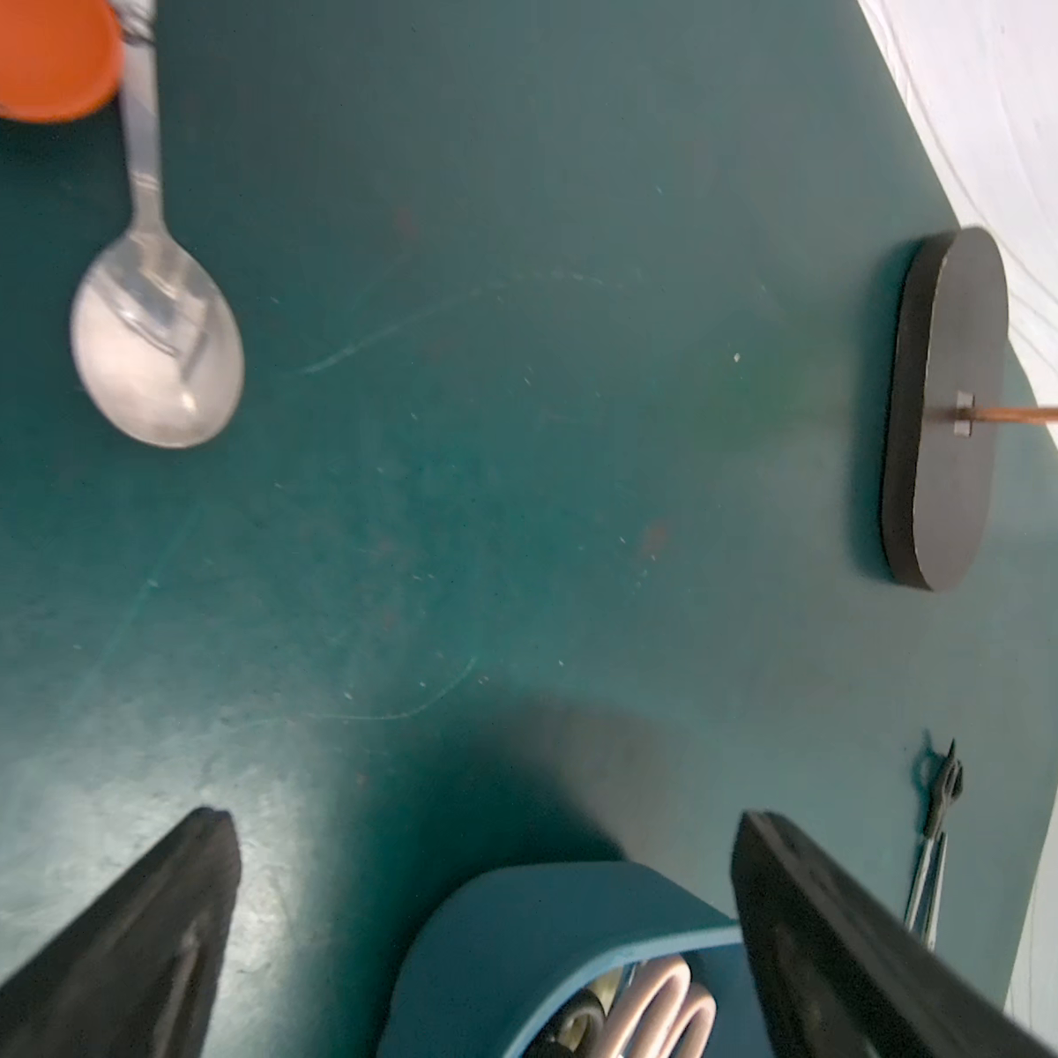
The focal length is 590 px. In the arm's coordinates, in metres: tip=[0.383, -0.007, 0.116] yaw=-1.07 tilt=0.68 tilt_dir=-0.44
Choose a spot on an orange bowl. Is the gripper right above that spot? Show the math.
Orange bowl: pixel (23, 56)
Spot straight below the gripper: (303, 665)
Gap right in the picture: about -0.060 m
Gap up in the picture: about 0.139 m
Picture right, in the arm's axes = (cos(yaw), sin(yaw)) = (cos(-1.07), sin(-1.07)) = (0.480, -0.877)
Picture up, in the arm's axes = (-sin(yaw), cos(yaw)) = (0.877, 0.480)
Move = gap right * picture right + gap up * picture up = -0.060 * (0.480, -0.877) + 0.139 * (0.877, 0.480) = (0.093, 0.119) m
Goal = tip + move = (0.383, -0.007) + (0.093, 0.119) = (0.476, 0.112) m
Length of the move = sqrt(0.093^2 + 0.119^2) = 0.151 m
Lined up (within 0.02 m)? 0.151 >= 0.02, so no
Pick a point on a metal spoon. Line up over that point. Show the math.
Metal spoon: pixel (158, 346)
Spot straight below the gripper: (303, 665)
Gap right in the picture: about -0.038 m
Gap up in the picture: about 0.083 m
Picture right, in the arm's axes = (cos(yaw), sin(yaw)) = (cos(-1.07), sin(-1.07)) = (0.480, -0.877)
Picture up, in the arm's axes = (-sin(yaw), cos(yaw)) = (0.877, 0.480)
Move = gap right * picture right + gap up * picture up = -0.038 * (0.480, -0.877) + 0.083 * (0.877, 0.480) = (0.055, 0.073) m
Goal = tip + move = (0.383, -0.007) + (0.055, 0.073) = (0.438, 0.066) m
Length of the move = sqrt(0.055^2 + 0.073^2) = 0.091 m
Lined up to begin with (within 0.02 m)? 0.091 >= 0.02, so no
